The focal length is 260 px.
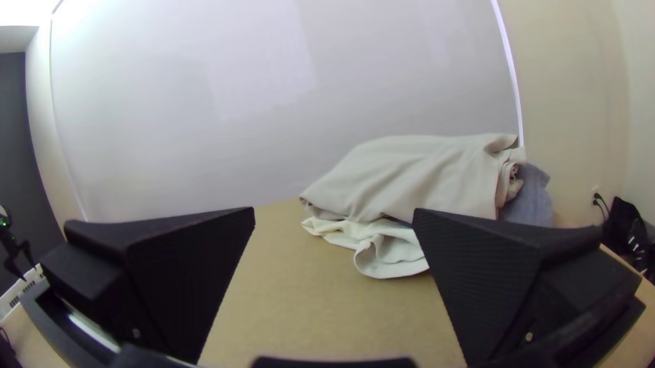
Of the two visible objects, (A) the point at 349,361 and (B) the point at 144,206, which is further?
(B) the point at 144,206

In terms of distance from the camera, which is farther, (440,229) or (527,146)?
(527,146)

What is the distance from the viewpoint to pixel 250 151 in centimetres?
68.2

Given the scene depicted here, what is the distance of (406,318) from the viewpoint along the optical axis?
0.683ft

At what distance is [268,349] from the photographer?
211 millimetres

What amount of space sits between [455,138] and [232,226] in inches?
13.18

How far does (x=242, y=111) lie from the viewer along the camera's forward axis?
64.4 cm

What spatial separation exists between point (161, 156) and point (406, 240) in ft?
2.55

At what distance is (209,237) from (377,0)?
0.68m

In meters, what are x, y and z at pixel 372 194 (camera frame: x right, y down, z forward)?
(0.059, 0.014, 0.332)

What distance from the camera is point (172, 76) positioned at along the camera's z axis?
61.2cm

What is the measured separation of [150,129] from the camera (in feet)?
2.21

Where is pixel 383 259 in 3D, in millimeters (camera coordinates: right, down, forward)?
(63, 88, 281)

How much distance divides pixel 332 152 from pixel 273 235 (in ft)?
1.02

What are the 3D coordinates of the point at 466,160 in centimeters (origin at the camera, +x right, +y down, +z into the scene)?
(15.5, -2.3, 25.5)

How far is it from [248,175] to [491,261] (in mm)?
705

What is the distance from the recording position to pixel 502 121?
2.018 ft

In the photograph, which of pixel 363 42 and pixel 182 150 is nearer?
pixel 363 42

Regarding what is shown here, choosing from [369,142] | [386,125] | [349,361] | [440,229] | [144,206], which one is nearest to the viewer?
[440,229]

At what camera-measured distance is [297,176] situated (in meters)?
0.70

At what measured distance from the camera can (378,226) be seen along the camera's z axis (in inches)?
11.74

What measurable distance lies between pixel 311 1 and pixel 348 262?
0.61 metres

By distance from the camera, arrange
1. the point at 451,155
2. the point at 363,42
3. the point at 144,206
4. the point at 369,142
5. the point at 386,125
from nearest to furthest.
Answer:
the point at 451,155 < the point at 369,142 < the point at 363,42 < the point at 386,125 < the point at 144,206
